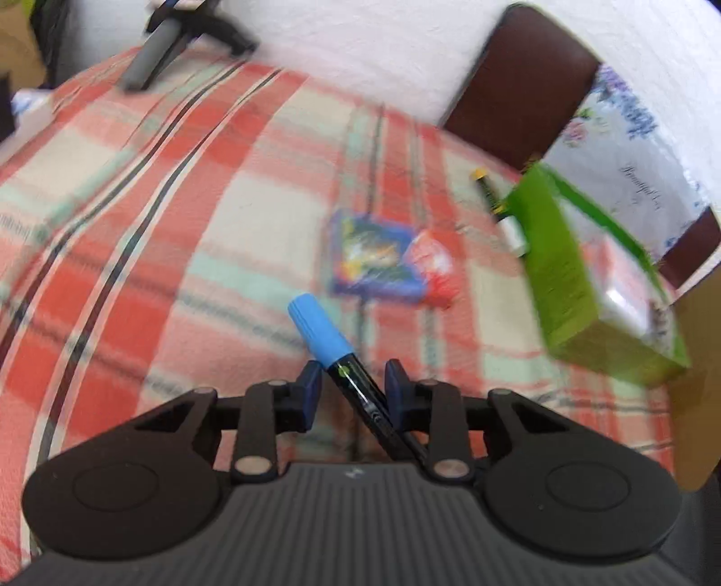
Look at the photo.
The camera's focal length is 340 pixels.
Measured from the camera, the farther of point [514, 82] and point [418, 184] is point [514, 82].
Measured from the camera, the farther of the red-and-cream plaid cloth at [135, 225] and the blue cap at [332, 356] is the red-and-cream plaid cloth.
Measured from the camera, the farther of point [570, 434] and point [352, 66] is point [352, 66].
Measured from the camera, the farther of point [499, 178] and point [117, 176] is point [499, 178].
